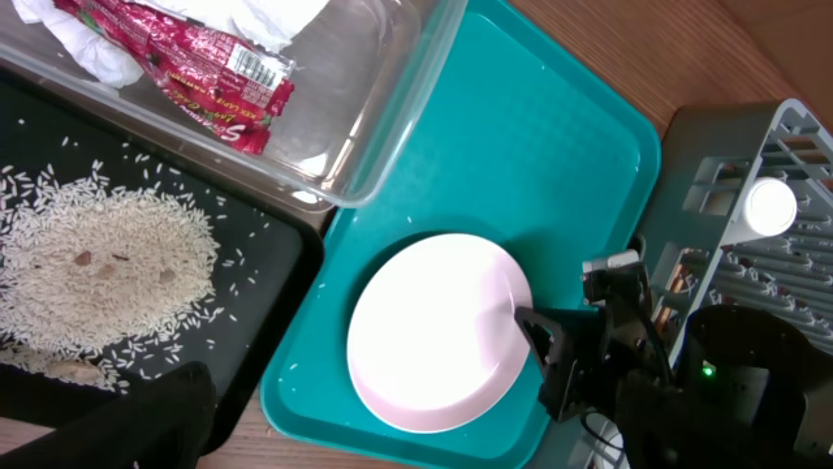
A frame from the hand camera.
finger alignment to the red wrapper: left by 13 centimeters; up by 4 centimeters
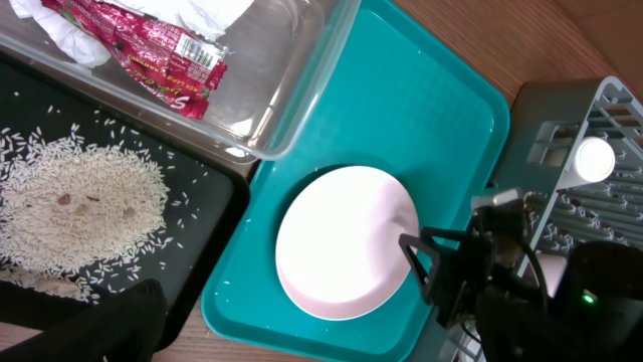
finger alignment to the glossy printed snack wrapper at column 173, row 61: left by 13 centimeters; up by 4 centimeters
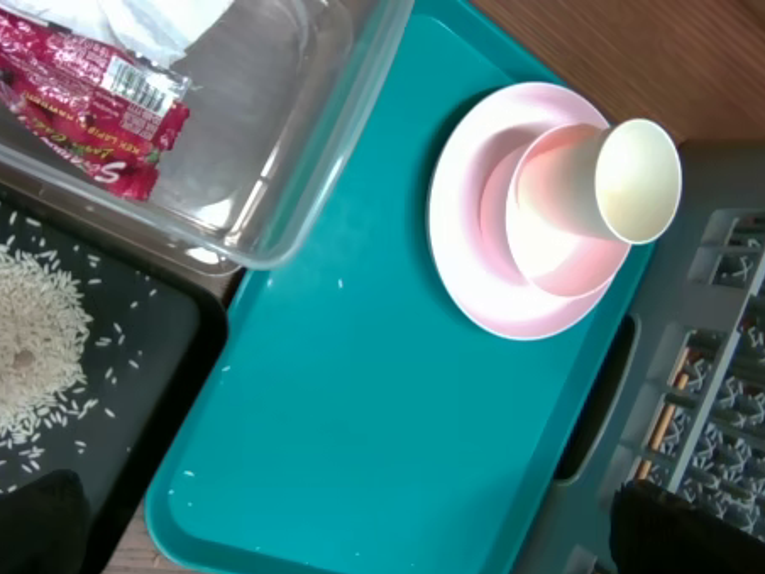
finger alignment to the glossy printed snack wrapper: left by 13 centimeters; up by 4 centimeters
